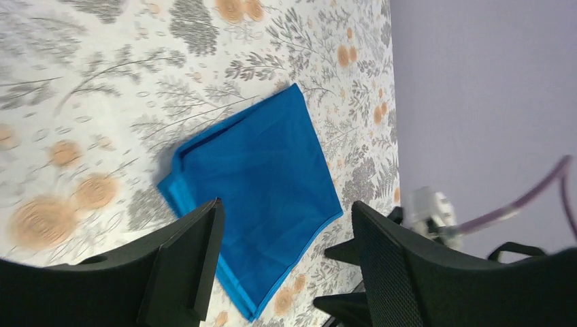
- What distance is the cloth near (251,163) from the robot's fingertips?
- approx. 0.234 m
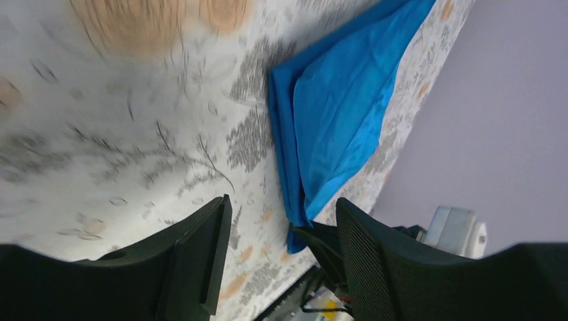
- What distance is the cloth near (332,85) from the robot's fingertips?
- approx. 0.113 m
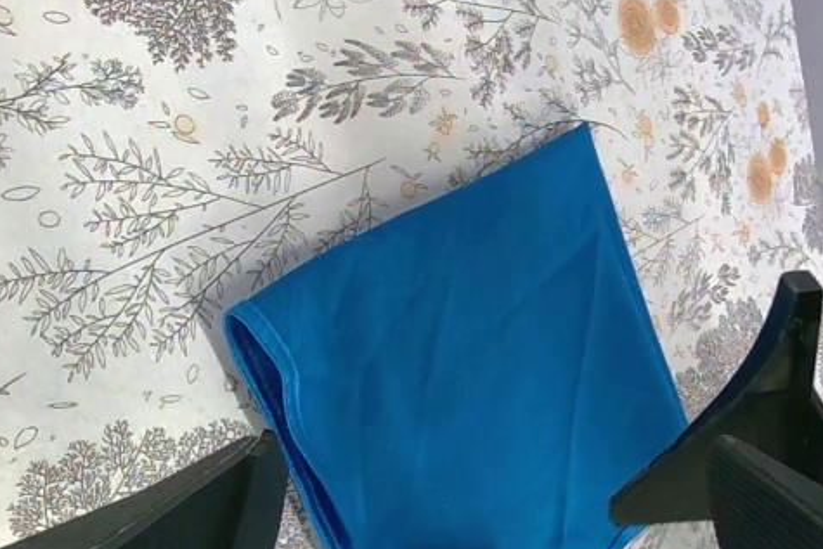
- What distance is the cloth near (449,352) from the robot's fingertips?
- approx. 0.223 m
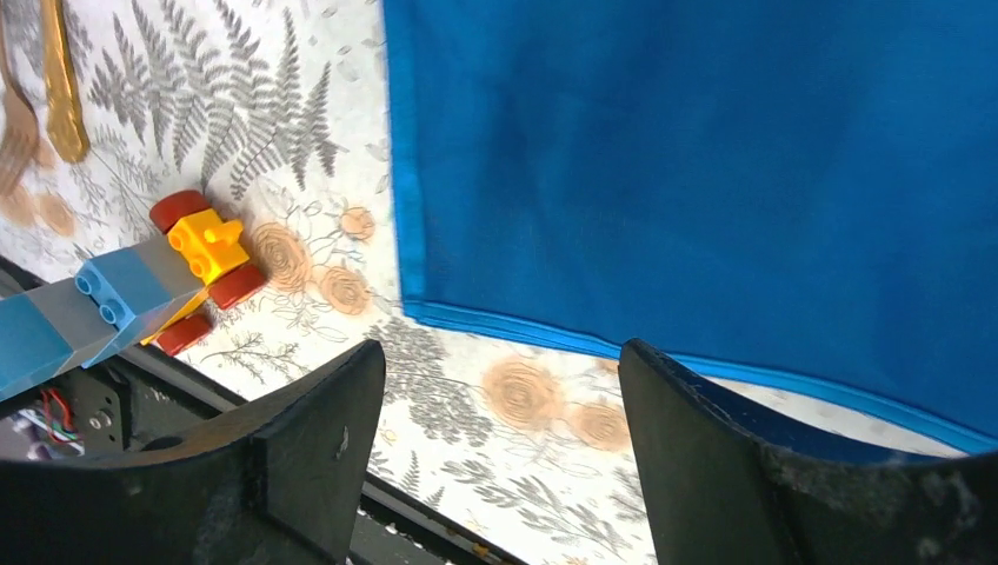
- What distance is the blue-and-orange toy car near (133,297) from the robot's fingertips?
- approx. 0.185 m
